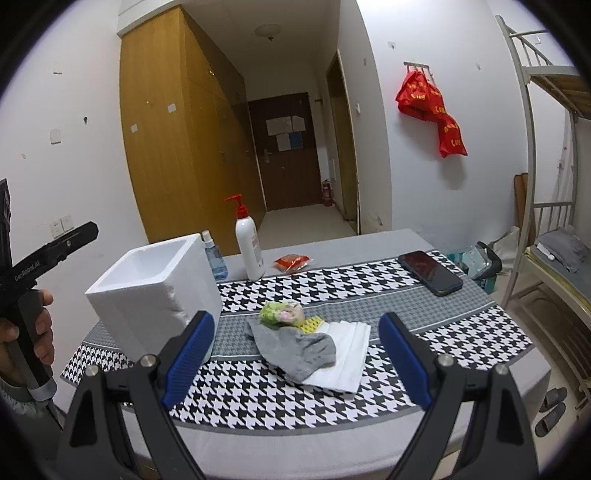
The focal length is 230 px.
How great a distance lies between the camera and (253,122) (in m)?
3.421

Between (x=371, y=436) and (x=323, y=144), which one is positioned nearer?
(x=371, y=436)

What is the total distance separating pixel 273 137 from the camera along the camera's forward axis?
3.544m

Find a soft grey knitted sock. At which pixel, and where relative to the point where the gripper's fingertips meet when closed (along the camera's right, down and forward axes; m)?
(295, 349), offset (-0.002, 0.099, 0.163)

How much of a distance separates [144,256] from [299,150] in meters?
3.723

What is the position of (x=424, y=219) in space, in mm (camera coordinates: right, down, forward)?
(905, -226, 1396)

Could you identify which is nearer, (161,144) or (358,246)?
(358,246)

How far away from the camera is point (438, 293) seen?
0.360 m

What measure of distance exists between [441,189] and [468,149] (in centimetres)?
41.8

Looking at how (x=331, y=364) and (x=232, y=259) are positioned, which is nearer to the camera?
(x=331, y=364)

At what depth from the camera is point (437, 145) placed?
46.28 inches

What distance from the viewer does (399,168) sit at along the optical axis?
1.260m

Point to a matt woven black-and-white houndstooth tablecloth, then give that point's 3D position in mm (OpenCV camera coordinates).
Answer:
(369, 280), at (154, 61, 455)

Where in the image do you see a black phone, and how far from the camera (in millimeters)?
[430,272], 414 millimeters

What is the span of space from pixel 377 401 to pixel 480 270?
1.546m

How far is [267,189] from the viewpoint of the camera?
3936mm

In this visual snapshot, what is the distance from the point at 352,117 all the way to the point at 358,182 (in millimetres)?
646

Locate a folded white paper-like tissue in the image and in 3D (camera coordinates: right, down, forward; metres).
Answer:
(343, 363), at (0.061, 0.144, 0.262)

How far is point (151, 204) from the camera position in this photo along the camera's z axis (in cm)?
145.1

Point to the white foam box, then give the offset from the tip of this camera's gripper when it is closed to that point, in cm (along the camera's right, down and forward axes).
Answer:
(155,295), offset (-18.2, 2.0, 11.8)

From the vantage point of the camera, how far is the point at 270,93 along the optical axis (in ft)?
10.472

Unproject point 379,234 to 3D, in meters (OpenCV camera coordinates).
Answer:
(0.252, -0.052, 0.655)
